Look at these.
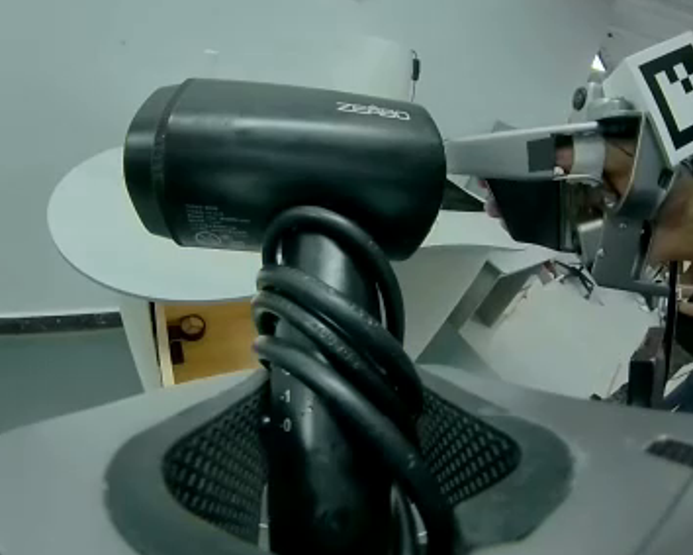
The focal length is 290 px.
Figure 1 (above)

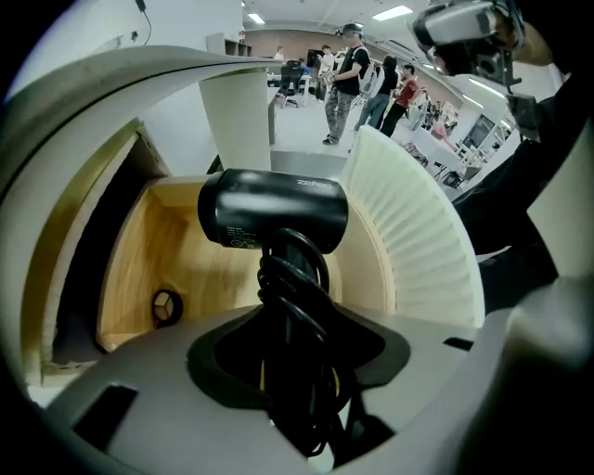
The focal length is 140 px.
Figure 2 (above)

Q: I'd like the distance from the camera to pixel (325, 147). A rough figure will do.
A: 169 cm
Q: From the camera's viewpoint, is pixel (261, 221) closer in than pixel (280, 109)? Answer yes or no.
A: Yes
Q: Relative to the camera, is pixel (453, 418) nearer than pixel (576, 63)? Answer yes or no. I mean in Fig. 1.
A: Yes
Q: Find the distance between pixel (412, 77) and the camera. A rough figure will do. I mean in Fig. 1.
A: 68 cm
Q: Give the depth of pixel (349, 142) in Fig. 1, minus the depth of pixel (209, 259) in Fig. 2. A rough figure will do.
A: -10 cm
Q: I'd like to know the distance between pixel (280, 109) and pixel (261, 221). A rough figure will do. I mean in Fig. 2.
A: 338 cm
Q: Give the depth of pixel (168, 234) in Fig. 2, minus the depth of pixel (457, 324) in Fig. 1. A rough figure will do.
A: -148 cm
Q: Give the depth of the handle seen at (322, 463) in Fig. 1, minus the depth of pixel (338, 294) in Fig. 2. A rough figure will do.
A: -11 cm
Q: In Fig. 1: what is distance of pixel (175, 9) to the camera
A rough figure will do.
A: 44 cm
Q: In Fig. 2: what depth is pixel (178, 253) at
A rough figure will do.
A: 20 cm
